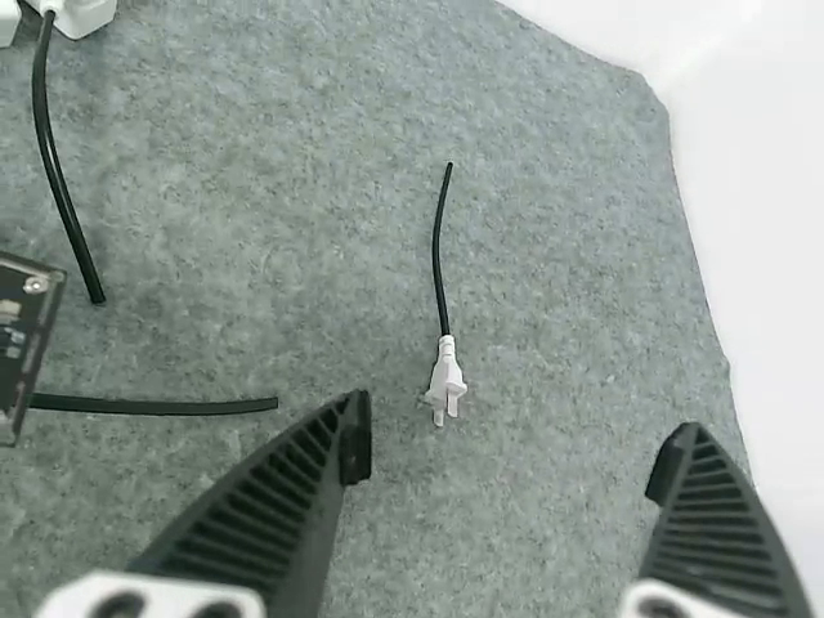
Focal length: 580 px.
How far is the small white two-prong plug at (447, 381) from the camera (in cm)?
31.5
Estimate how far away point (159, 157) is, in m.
0.28
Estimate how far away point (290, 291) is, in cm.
29.8
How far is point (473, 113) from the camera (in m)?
0.42
